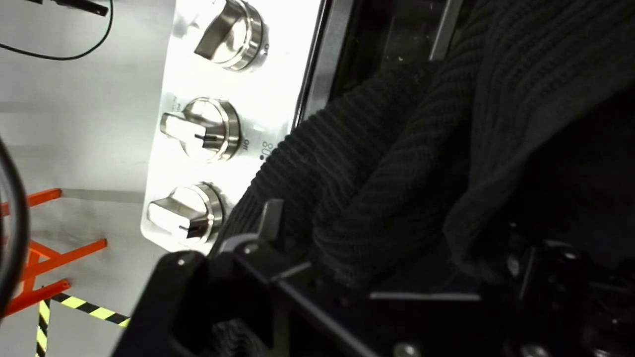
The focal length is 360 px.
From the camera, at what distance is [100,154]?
1445mm

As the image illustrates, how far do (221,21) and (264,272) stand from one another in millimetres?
199

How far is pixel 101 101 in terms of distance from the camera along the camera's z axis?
55.34 inches

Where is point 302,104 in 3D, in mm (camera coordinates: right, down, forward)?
(-11, -51, 252)

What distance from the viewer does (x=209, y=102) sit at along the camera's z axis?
0.880 ft

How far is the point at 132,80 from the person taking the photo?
4.479 ft

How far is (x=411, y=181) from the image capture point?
0.16 m

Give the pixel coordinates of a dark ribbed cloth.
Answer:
(376, 163)

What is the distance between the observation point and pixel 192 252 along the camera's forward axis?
4.28 inches

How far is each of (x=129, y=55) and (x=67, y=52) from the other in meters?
0.27

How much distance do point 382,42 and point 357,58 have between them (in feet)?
0.07

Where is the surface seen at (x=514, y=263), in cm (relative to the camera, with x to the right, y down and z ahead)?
(7.2, 3.1, 13.4)

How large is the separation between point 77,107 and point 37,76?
0.694ft

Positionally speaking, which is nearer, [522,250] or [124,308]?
[522,250]

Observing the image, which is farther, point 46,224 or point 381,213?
point 46,224

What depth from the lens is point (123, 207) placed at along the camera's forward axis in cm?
146.7

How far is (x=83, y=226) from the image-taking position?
4.996ft

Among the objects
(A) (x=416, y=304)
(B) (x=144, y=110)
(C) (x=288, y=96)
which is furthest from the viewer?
(B) (x=144, y=110)
